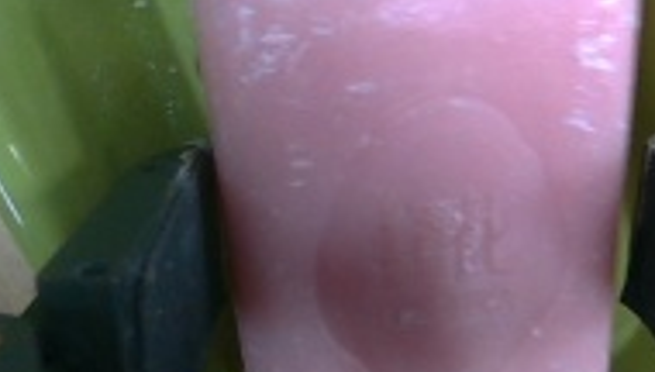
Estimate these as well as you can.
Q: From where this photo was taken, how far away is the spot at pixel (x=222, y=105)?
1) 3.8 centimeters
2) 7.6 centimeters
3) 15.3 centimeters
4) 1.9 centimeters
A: 2
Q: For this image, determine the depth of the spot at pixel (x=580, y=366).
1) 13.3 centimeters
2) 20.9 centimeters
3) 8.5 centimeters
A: 3
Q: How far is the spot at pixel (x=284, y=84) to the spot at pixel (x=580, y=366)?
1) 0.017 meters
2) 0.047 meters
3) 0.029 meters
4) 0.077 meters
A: 2
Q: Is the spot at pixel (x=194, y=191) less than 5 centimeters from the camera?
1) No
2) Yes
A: 1
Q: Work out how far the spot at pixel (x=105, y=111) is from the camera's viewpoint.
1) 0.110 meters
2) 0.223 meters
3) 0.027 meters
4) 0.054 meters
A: 1
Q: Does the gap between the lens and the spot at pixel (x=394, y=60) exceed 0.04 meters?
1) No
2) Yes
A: 2
